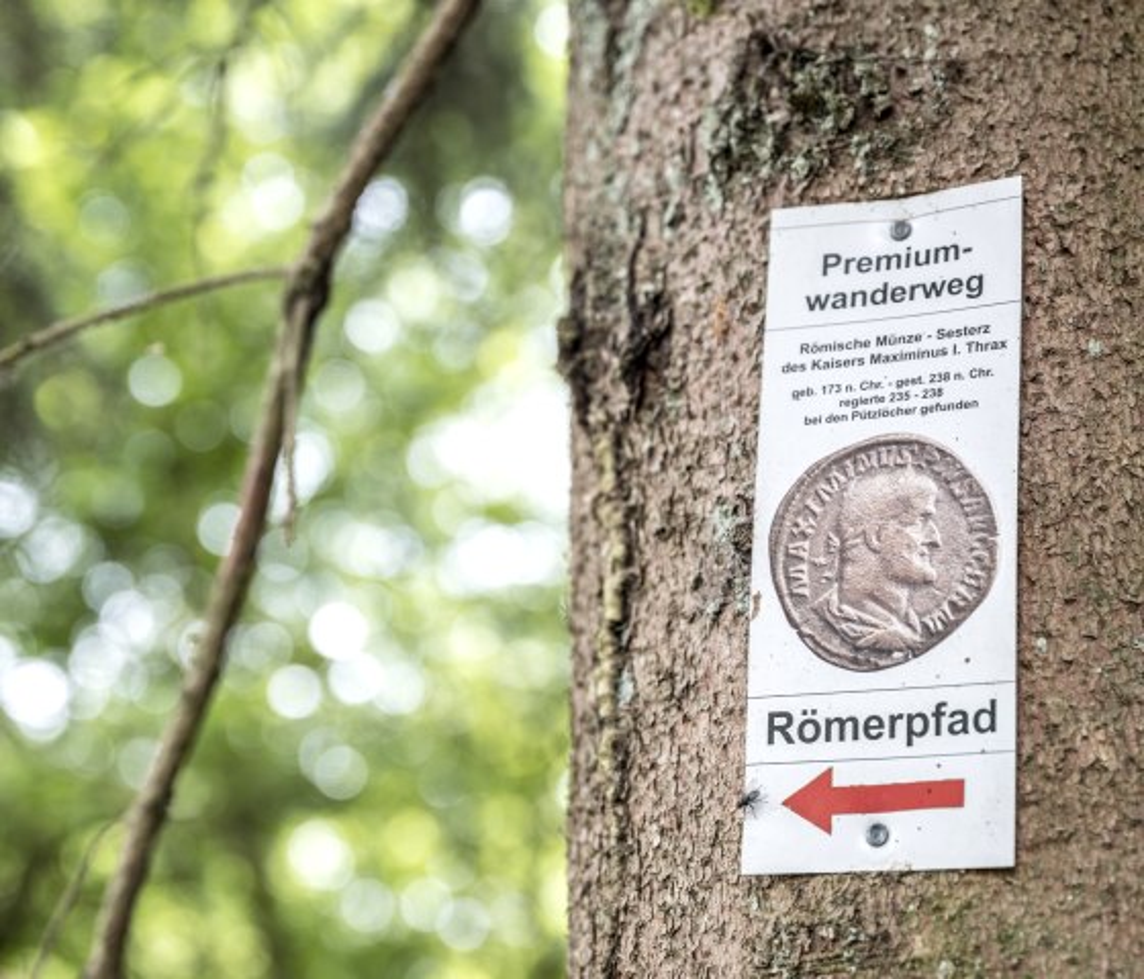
Input: Tell me the distance from the viewpoint to the white sign at 889,540.
Options: 0.12 meters | 0.22 meters | 0.40 meters | 0.75 meters
Output: 0.75 meters
Input: what is distance of the spot at pixel 791,730 to the camera
Options: 0.26 meters | 0.44 meters | 0.74 meters
Output: 0.74 meters
Input: What depth does the camera see the spot at pixel 936,17 at?
Options: 0.81 meters | 3.86 meters | 2.30 meters | 1.36 meters
Output: 0.81 meters
Input: I want to know how far the spot at pixel 1012,409 is from the camera.
Options: 1.21 meters | 0.75 meters
Output: 0.75 meters
Input: please estimate depth for the spot at pixel 944,148
Options: 0.79 meters | 0.32 meters | 0.50 meters | 1.24 meters
Output: 0.79 meters
Input: What is the Euclidean distance between the spot at pixel 791,730 and the white sign at 889,540?
Options: 0.06 meters | 0.03 meters
Output: 0.06 meters
